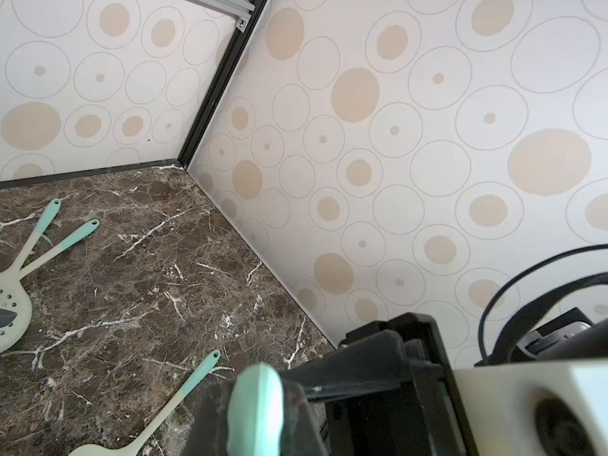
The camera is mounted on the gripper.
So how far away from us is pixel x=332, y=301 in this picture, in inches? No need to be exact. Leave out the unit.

34

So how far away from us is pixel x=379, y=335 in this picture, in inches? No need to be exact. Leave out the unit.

6

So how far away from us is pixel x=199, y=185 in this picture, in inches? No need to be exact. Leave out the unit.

35

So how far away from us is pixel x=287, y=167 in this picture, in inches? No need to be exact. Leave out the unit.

33

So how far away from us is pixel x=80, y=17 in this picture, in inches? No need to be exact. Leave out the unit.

19

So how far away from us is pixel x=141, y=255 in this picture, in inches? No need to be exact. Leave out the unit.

25

